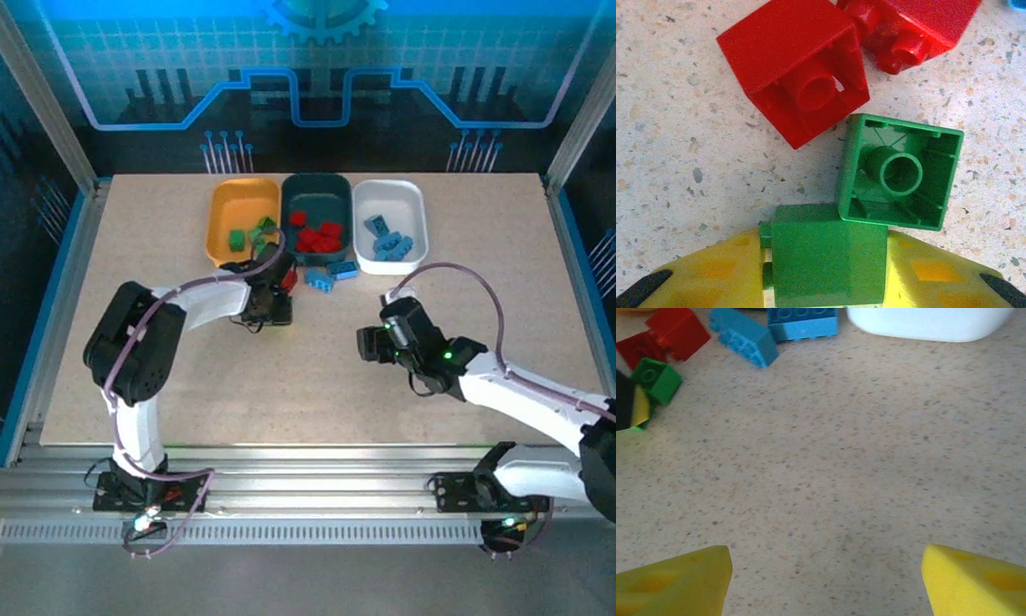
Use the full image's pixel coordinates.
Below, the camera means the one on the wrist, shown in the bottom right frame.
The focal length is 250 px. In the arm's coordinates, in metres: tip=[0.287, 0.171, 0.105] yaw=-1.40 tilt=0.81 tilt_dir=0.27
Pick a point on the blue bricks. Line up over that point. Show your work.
Blue bricks: at (801, 324)
Where the gripper would land: (838, 556)
Gap right in the image: about -0.026 m
Gap up in the image: about 0.195 m
Image right, in the arm's axes = (cos(yaw), sin(yaw)) = (cos(-1.40), sin(-1.40)) = (0.170, -0.985)
Image up, in the arm's axes = (-sin(yaw), cos(yaw)) = (0.985, 0.170)
Move = gap right * image right + gap up * image up = -0.026 * (0.170, -0.985) + 0.195 * (0.985, 0.170) = (0.188, 0.059) m
Goal = tip + move = (0.287, 0.171) + (0.188, 0.059) = (0.475, 0.230) m
Distance to move = sqrt(0.188^2 + 0.059^2) = 0.197 m
Lined up already (within 0.02 m)? 0.197 >= 0.02, so no
